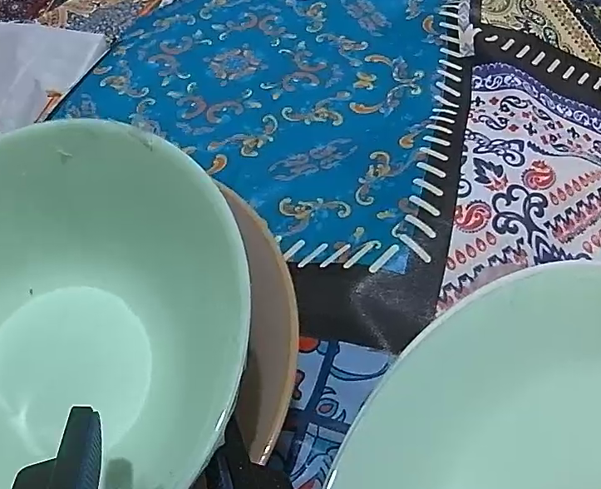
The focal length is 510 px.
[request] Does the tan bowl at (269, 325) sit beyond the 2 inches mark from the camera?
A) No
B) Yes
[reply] B
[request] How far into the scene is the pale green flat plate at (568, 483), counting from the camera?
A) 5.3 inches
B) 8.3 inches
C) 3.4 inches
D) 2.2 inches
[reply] A
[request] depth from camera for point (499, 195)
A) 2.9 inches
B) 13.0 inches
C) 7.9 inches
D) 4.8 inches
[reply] C
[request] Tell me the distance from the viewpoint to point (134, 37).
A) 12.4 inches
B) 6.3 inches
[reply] A
